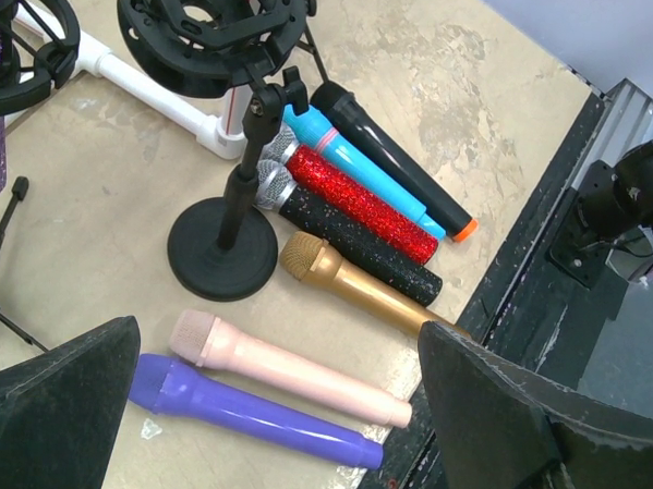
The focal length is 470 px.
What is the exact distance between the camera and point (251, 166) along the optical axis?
330mm

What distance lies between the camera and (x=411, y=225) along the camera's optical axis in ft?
1.70

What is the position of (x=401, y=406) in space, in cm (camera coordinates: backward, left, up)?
(-44.3, -7.0, -15.2)

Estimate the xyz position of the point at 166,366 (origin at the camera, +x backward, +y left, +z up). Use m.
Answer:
(-0.376, 0.132, -0.100)

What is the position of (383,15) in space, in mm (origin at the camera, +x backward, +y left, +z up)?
(-679, -80, 327)

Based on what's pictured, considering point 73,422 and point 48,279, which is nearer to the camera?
point 73,422

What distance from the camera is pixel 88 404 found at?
0.357 ft

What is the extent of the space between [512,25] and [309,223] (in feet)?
1.90

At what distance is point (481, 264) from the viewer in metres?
0.57

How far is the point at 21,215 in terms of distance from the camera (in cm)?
42.7

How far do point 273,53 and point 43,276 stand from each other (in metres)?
0.30

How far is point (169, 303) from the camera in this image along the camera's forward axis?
44.0 cm

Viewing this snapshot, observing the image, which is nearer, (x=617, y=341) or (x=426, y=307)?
(x=426, y=307)

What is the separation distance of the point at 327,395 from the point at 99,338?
335 mm

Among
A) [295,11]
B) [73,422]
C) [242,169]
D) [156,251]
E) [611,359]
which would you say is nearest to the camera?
[73,422]

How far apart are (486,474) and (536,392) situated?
2.2 cm

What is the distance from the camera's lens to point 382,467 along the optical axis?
452mm

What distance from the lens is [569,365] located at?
1.779 feet

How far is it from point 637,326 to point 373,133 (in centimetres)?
40.3

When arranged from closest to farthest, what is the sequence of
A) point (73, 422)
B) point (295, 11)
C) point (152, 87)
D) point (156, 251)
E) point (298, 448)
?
point (73, 422), point (295, 11), point (298, 448), point (156, 251), point (152, 87)

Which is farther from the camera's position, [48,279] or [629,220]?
[629,220]

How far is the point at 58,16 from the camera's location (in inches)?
8.15

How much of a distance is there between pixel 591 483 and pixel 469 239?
0.53 metres
